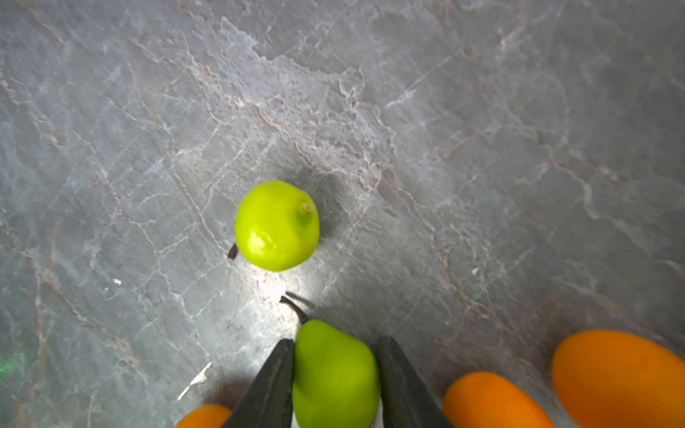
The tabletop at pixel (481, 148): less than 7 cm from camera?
nope
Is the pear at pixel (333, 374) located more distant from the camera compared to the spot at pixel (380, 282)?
nope
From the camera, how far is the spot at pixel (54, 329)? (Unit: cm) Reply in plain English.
Relative to the camera, the spot at pixel (54, 329) sits at a depth of 12.6 cm.
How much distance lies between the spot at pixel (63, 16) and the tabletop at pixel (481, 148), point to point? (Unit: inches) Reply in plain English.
The estimated distance from the tabletop at pixel (481, 148) to the spot at pixel (63, 16) is 8.1 in.
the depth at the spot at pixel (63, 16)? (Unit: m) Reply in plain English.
From the lens, the spot at pixel (63, 16) is about 0.120 m away.
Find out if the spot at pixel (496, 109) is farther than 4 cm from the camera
yep
